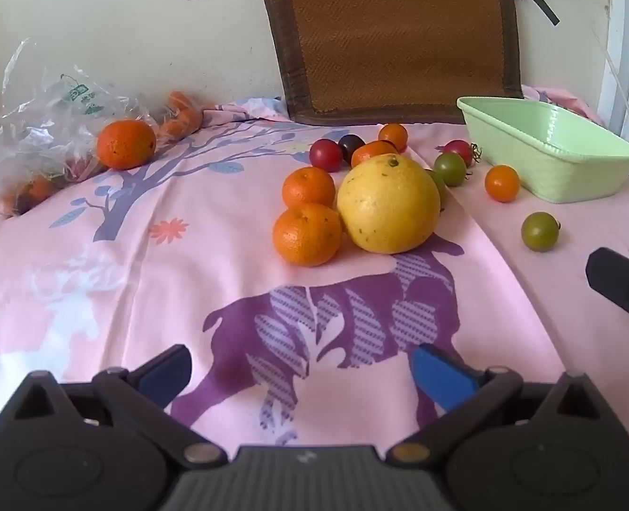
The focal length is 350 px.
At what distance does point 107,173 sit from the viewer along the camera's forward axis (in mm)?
374

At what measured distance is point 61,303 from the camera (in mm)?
197

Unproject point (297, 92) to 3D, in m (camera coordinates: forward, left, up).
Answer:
(0.488, 0.025, 0.244)

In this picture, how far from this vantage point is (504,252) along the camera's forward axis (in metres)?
0.21

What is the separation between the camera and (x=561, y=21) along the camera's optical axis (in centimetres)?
40.8

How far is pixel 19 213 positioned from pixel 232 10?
398 mm

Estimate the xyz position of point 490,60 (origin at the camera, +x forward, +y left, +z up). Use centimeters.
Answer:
(44.6, -27.9, 31.0)

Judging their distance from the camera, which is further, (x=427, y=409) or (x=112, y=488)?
(x=427, y=409)

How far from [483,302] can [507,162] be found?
0.17 m

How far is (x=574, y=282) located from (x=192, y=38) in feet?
1.79

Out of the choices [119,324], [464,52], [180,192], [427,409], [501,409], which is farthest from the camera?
[464,52]

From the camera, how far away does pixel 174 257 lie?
0.23m

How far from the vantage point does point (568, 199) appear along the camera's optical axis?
247mm

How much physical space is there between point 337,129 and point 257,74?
17.5cm

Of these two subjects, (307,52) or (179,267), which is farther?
(307,52)

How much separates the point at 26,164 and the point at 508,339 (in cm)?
52.5

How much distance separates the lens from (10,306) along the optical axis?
0.645 ft

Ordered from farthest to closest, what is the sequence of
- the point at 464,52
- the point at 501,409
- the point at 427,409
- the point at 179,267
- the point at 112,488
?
the point at 464,52
the point at 179,267
the point at 427,409
the point at 501,409
the point at 112,488

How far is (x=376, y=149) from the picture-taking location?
0.27m

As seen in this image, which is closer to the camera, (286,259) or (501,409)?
(501,409)

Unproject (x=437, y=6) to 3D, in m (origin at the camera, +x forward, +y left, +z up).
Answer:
(0.400, -0.182, 0.367)

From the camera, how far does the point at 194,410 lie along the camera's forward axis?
0.14m

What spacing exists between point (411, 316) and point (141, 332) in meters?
0.15
